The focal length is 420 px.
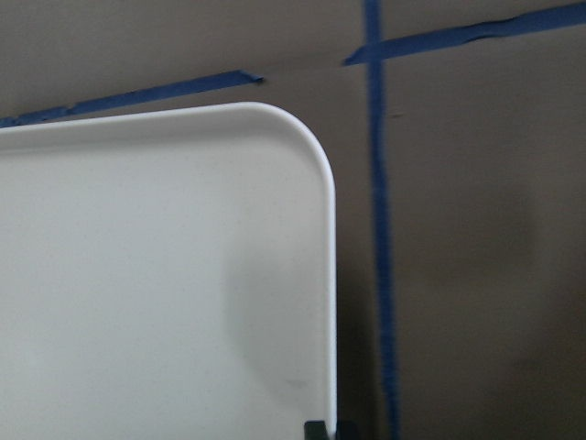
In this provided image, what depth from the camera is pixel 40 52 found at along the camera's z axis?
37.5cm

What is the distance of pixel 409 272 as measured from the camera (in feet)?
0.801

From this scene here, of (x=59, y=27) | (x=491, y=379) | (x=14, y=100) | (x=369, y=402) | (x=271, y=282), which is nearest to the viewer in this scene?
(x=271, y=282)

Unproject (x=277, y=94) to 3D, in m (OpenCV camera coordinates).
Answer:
(-0.010, -0.080, 0.273)

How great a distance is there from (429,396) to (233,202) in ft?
0.523

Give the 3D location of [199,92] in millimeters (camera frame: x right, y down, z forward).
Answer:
(-67, -90, 300)

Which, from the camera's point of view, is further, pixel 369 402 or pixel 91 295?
pixel 369 402

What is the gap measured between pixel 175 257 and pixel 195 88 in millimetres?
148

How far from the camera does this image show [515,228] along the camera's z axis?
0.219 m

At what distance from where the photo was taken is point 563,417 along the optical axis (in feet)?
0.705

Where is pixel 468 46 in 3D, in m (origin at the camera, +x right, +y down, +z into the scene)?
(0.092, -0.091, 0.223)

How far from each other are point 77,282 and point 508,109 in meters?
0.240

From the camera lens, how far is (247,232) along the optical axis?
0.201 meters

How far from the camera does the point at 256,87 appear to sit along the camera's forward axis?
0.279 m

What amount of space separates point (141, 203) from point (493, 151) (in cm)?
18.2

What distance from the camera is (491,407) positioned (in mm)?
230

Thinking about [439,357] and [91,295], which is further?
[439,357]

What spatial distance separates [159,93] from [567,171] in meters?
0.268

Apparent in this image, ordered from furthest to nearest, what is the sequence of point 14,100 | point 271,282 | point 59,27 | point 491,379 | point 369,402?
point 14,100 > point 59,27 > point 369,402 > point 491,379 > point 271,282

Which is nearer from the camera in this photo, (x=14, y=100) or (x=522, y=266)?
(x=522, y=266)

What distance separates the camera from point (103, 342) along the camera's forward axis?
0.217m

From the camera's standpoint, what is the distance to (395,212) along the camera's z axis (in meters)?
0.246

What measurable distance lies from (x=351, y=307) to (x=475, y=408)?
8.7 cm
